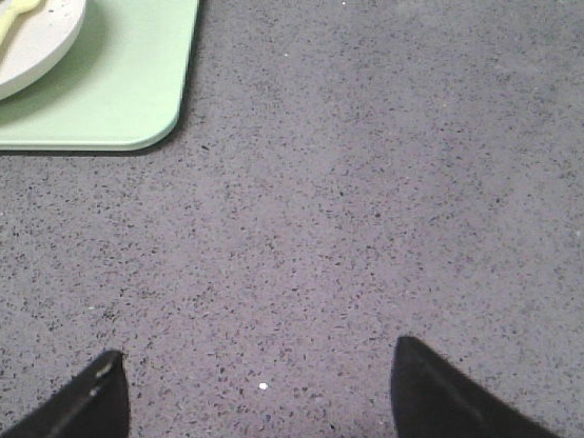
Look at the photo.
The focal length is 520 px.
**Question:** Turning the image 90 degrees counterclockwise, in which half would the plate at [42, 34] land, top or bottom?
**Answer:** Bottom.

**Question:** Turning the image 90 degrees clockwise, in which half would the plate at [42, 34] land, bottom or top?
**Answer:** Top.

